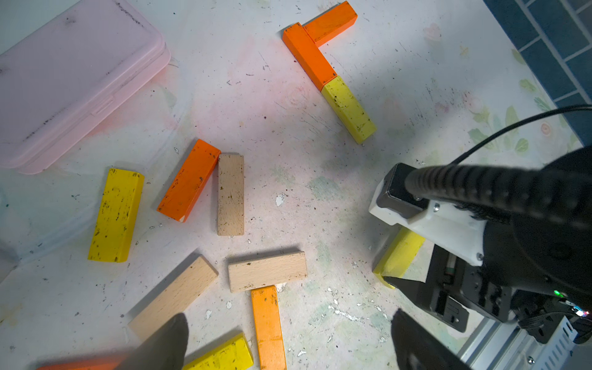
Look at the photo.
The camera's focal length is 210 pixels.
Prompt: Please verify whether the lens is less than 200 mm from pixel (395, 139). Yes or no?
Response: no

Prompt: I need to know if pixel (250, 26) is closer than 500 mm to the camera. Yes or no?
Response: yes

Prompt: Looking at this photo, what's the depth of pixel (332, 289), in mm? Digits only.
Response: 261

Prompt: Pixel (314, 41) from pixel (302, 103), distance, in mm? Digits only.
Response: 82

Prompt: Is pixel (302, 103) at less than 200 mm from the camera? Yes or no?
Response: no

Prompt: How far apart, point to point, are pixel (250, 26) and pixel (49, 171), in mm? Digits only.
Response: 286

